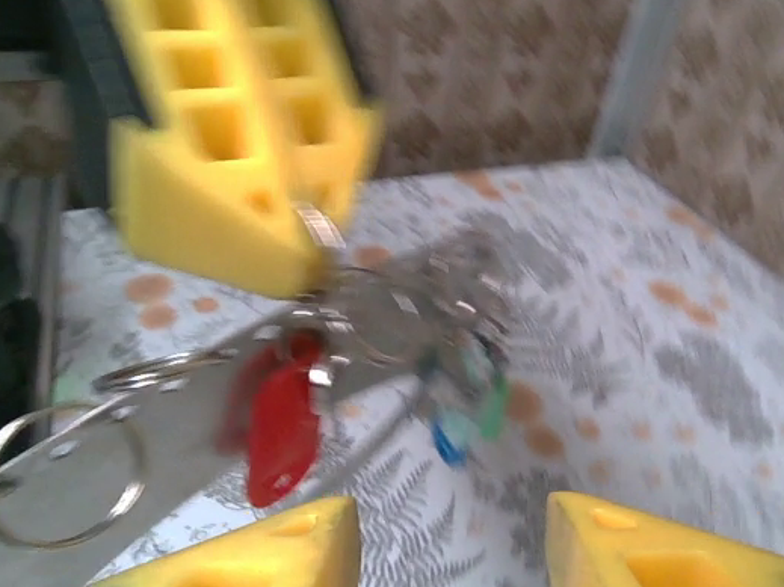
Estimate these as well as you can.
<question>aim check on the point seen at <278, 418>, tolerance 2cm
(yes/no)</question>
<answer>no</answer>
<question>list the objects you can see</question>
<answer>yellow gripper parts, grey strip, metal rings, red tag-like item, blue and green items</answer>
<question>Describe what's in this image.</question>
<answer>A blurry wrist-cam view of yellow gripper fingers by a grey metal strip hung with rings and small coloured items, over a floral-print surface.</answer>
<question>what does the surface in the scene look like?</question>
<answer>It's a white surface printed with grey ferns and orange spots, with a brown patterned backdrop behind it.</answer>
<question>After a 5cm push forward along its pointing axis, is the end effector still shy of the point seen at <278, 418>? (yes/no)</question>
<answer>no</answer>
